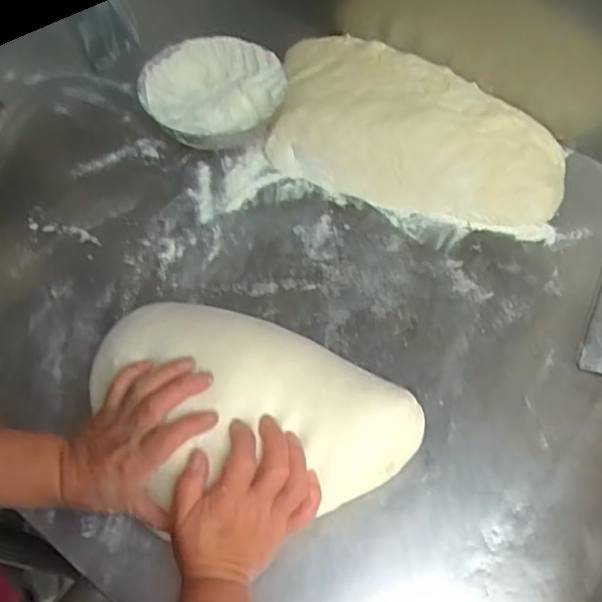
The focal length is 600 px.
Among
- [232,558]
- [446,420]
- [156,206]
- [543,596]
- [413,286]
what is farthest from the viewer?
[156,206]

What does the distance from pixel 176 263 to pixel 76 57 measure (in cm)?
41.8

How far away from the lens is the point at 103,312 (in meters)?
0.69

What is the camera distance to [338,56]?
0.82m

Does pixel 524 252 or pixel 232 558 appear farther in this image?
pixel 524 252

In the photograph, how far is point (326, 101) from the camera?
2.617 ft

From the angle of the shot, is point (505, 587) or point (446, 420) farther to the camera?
point (446, 420)

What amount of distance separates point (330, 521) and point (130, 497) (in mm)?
191

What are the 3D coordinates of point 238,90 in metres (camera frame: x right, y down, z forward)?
(-0.086, -0.288, 0.827)

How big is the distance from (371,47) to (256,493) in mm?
578

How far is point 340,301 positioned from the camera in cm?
69.8

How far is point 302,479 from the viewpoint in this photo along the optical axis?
48.1 cm

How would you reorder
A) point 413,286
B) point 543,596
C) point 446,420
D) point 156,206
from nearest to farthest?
1. point 543,596
2. point 446,420
3. point 413,286
4. point 156,206

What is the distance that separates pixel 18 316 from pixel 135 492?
0.30m

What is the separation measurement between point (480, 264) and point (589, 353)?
148 millimetres

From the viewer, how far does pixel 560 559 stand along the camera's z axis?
54.4cm

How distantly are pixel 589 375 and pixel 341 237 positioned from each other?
307mm

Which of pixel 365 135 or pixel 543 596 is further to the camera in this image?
pixel 365 135

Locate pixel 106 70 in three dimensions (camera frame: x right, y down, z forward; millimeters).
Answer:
(-289, -342, 897)

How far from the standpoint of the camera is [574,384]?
24.42 inches

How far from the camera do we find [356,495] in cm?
55.5

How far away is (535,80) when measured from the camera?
799 mm

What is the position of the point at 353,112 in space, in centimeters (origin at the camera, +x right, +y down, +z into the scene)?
(6.6, -23.7, 76.1)
